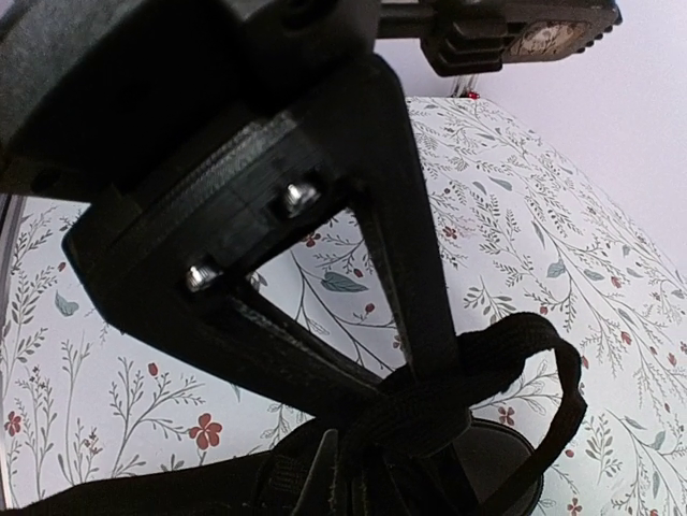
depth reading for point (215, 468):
15.2 cm.
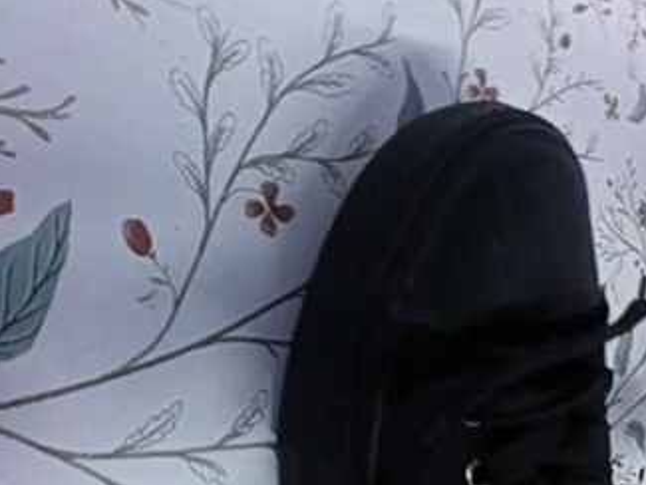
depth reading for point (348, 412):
13.6 cm.
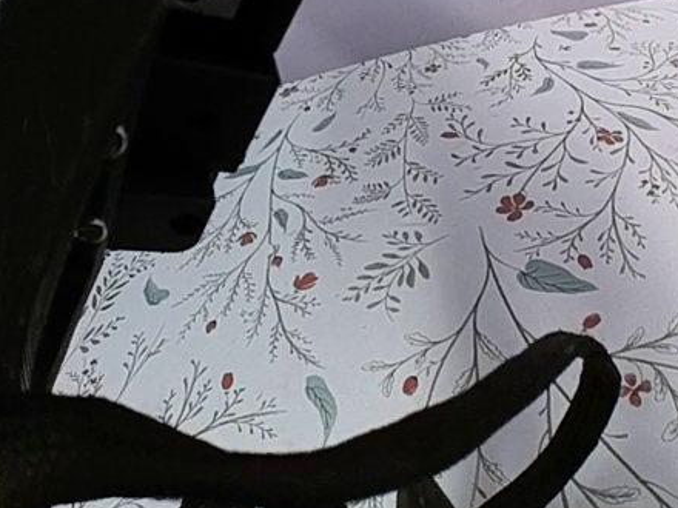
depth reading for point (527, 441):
15.5 cm.
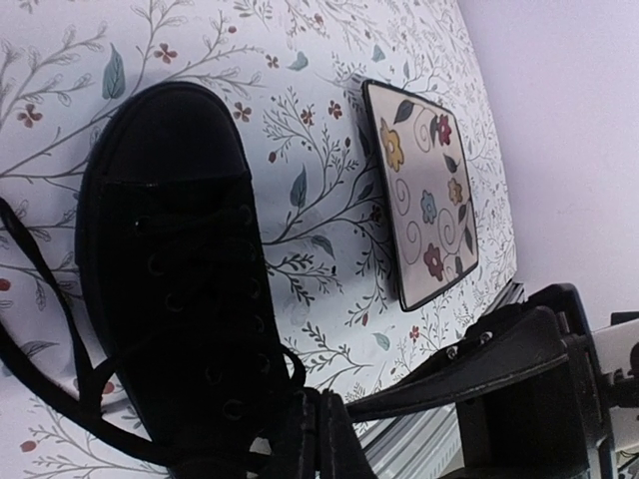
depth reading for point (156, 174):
12.7 cm.
